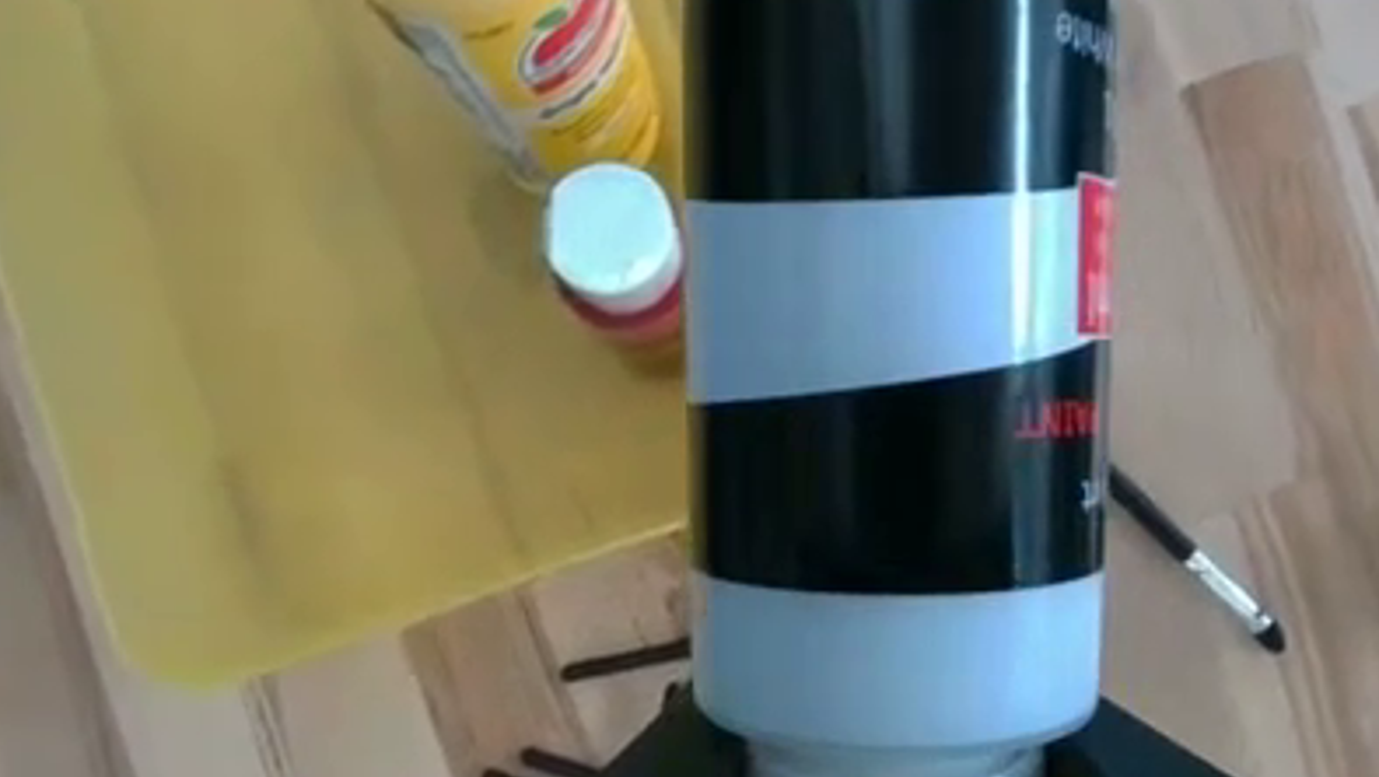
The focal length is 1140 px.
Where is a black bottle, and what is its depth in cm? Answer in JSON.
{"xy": [894, 309], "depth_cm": 7.8}
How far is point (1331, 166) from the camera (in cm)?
33.1
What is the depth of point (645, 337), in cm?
27.2
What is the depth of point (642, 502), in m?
0.33
